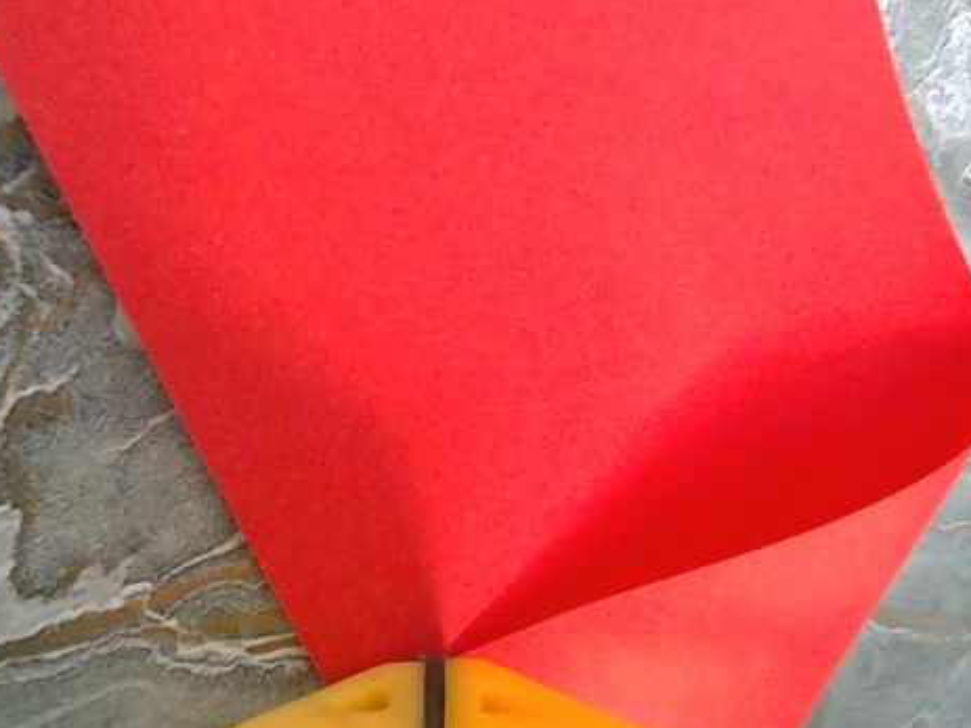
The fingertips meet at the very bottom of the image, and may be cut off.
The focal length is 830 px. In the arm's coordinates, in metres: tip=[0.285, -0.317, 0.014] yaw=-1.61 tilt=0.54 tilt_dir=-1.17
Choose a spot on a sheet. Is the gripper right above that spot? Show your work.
Sheet: at (451, 273)
Going straight down, the gripper lands at: (424, 702)
Error right in the image ≈ 0.002 m
Error up in the image ≈ 0.049 m
Image right, in the arm's axes = (cos(yaw), sin(yaw)) = (cos(-1.61), sin(-1.61)) = (-0.039, -0.999)
Image up, in the arm's axes = (-sin(yaw), cos(yaw)) = (0.999, -0.039)
Move = error right × image right + error up × image up = 0.002 × (-0.039, -0.999) + 0.049 × (0.999, -0.039) = (0.049, -0.004) m
New position = tip + move = (0.285, -0.317) + (0.049, -0.004) = (0.334, -0.321) m
Distance to move = √(0.049² + (-0.004)²) = 0.049 m
Lined up (within 0.02 m)? 0.049 ≥ 0.02, so no
